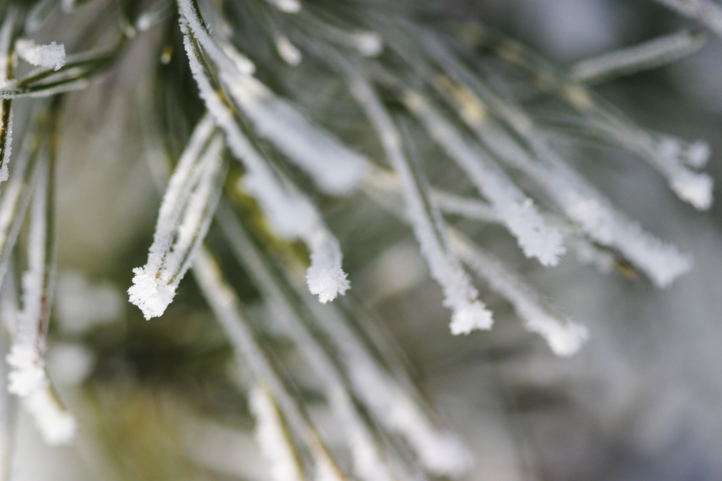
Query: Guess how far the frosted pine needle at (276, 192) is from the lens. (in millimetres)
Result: 70
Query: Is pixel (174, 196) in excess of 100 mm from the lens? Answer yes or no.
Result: no
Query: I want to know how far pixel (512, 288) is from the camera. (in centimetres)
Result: 8
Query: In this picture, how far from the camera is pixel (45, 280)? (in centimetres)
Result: 8
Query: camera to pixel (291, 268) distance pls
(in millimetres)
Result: 92
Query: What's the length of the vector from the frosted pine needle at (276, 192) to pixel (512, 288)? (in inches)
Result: 1
